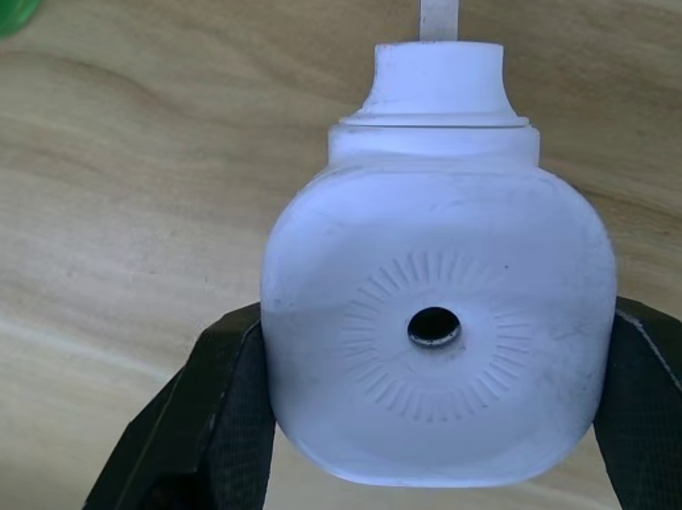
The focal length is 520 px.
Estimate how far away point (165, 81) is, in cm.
11.8
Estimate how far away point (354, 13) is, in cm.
11.0
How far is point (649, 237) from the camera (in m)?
0.119
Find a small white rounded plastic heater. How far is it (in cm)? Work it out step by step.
Location: (438, 289)
Opposite edges: (284, 213), (595, 213)
Size in pixels = 595 - 284 = 311 px
True size ≈ 4.8 cm
Depth = focal length * true size / size in pixels = 520 * 4.8 / 311 = 8.0 cm
